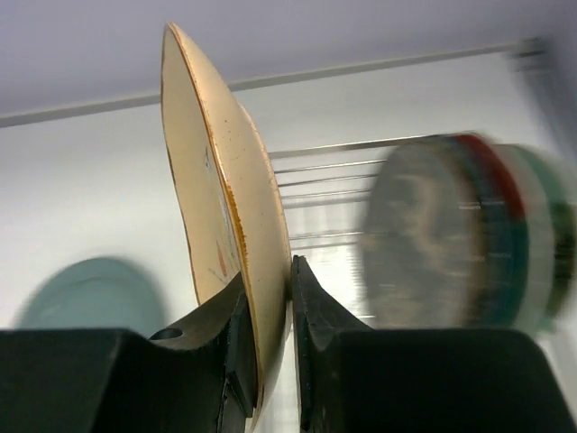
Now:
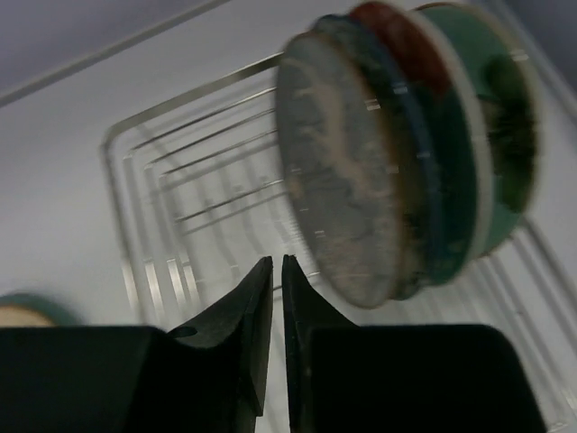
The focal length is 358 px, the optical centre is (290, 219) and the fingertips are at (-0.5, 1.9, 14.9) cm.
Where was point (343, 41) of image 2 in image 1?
[450, 156]
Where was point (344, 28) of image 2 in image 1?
[452, 147]
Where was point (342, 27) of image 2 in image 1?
[450, 146]
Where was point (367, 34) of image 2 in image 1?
[470, 156]
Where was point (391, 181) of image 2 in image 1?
[471, 267]
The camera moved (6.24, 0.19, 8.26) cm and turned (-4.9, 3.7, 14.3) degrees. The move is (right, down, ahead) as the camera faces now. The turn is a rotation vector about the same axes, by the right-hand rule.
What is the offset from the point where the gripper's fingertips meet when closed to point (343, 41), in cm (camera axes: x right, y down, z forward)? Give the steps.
In image 1: (450, 156)
Lens distortion: small
Corrected for the turn = (450, 156) rotated by (4.9, -3.7, -14.3) degrees = (403, 91)
Shift in x = 403 − 343 = 60 px
Pixels from centre = 403 − 290 = 113 px
Depth = (focal length × move right − pixels from centre × move ahead) ÷ shift = (358 × 6.24 − 113 × 8.26) ÷ 60 = (2233.92 − 933.38) ÷ 60 = 1300.54 ÷ 60 = 21.7 cm
Right of the camera = (x − centre x) × depth ÷ focal length = (343 − 290) × 21.7 ÷ 358 = 3.2 cm
Down from the camera = (y − centre y) × depth ÷ focal length = (41 − 219) × 21.7 ÷ 358 = -10.8 cm
From the fingertips = (right, down, depth) − fingertips = (3.2, -10.8, 21.7) − (-0.5, 1.9, 14.9) = (3.7, -12.7, 6.8) cm
Between the fingers? no
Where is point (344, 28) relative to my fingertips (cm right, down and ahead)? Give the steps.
In image 1: (452, 147)
Lens distortion: small
Corrected for the turn = (452, 147) rotated by (4.9, -3.7, -14.3) degrees = (402, 82)
Shift in x = 402 − 344 = 58 px
Pixels from centre = 402 − 290 = 112 px
Depth = (focal length × move right − pixels from centre × move ahead) ÷ shift = (358 × 6.24 − 112 × 8.26) ÷ 58 = (2233.92 − 925.12) ÷ 58 = 1308.8 ÷ 58 = 22.6 cm
Right of the camera ≈ 3.5 cm
Down from the camera ≈ -12.2 cm
From the fingertips = (right, down, depth) − fingertips = (3.5, -12.2, 22.6) − (-0.5, 1.9, 14.9) = (4.0, -14.1, 7.7) cm
Between the fingers? no
